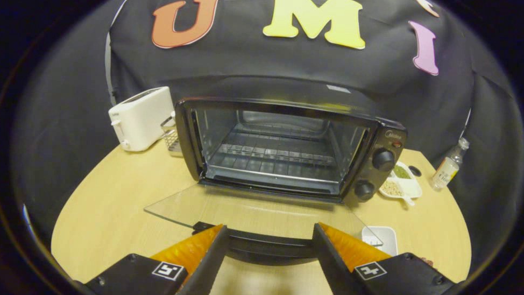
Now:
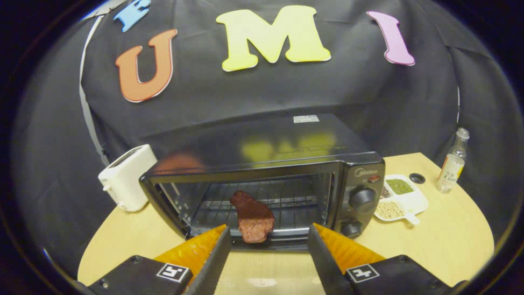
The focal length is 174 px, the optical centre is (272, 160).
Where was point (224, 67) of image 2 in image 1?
[264, 31]
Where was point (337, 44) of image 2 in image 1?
[373, 38]
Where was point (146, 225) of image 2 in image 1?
[149, 167]
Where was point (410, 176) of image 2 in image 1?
[410, 167]
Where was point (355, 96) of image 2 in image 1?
[377, 85]
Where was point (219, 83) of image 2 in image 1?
[254, 43]
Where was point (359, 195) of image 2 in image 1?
[382, 155]
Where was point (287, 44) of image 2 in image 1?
[328, 27]
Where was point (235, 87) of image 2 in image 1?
[269, 51]
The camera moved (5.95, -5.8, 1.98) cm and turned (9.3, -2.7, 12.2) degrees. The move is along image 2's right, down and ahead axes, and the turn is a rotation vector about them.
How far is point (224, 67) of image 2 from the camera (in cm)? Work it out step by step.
In image 1: (264, 31)
Lens distortion: too large to triangulate
Depth ~ 48.9 cm
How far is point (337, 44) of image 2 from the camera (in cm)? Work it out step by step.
In image 1: (373, 38)
Lens distortion: too large to triangulate
Depth ~ 43.1 cm
